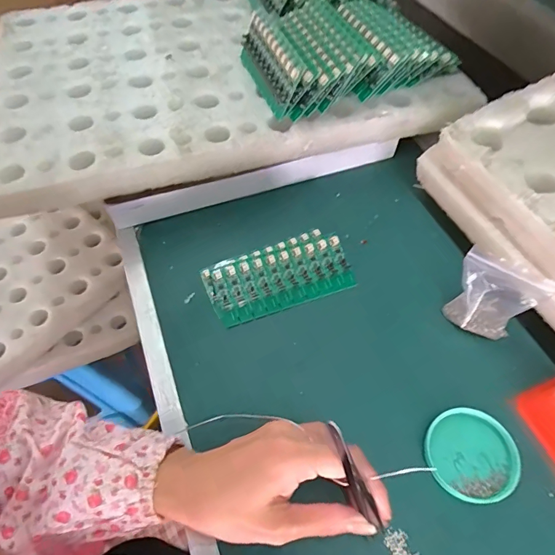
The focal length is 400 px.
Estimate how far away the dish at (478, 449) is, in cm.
31.2
